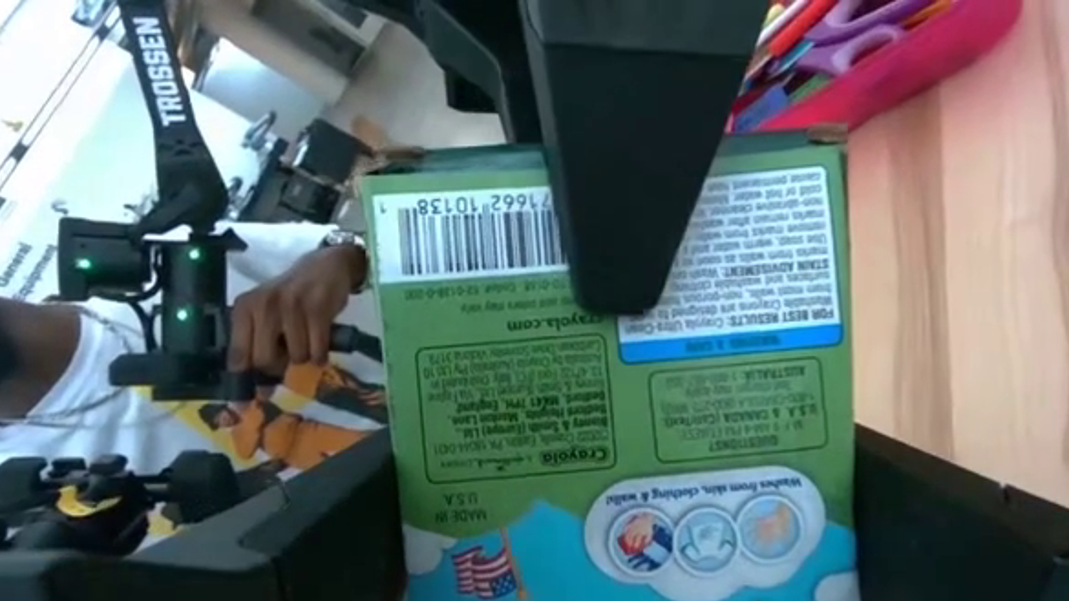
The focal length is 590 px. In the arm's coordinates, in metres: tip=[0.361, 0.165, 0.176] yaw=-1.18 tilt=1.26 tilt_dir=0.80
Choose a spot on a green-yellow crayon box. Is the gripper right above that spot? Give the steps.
Green-yellow crayon box: at (622, 448)
Spot straight below the gripper: (614, 432)
Error right in the picture ~ 0.015 m
Error up in the picture ~ -0.015 m
Picture right, in the arm's axes = (cos(yaw), sin(yaw)) = (cos(-1.18), sin(-1.18)) = (0.381, -0.925)
Picture up, in the arm's axes = (-sin(yaw), cos(yaw)) = (0.925, 0.381)
Move = error right * picture right + error up * picture up = 0.015 * (0.381, -0.925) + (-0.015) * (0.925, 0.381) = (-0.008, -0.020) m
Goal = tip + move = (0.361, 0.165) + (-0.008, -0.020) = (0.353, 0.145) m
Length of the move = sqrt((-0.008)**2 + (-0.020)**2) = 0.022 m
Lined up (within 0.02 m)? 0.022 >= 0.02, so no
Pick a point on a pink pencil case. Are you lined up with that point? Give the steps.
Pink pencil case: at (960, 35)
Spot straight below the gripper: (614, 432)
Error right in the picture ~ 0.093 m
Error up in the picture ~ 0.228 m
Picture right, in the arm's axes = (cos(yaw), sin(yaw)) = (cos(-1.18), sin(-1.18)) = (0.381, -0.925)
Picture up, in the arm's axes = (-sin(yaw), cos(yaw)) = (0.925, 0.381)
Move = error right * picture right + error up * picture up = 0.093 * (0.381, -0.925) + 0.228 * (0.925, 0.381) = (0.246, 0.001) m
Goal = tip + move = (0.361, 0.165) + (0.246, 0.001) = (0.607, 0.166) m
Length of the move = sqrt(0.246**2 + 0.001**2) = 0.246 m
Lined up (within 0.02 m)? 0.246 >= 0.02, so no
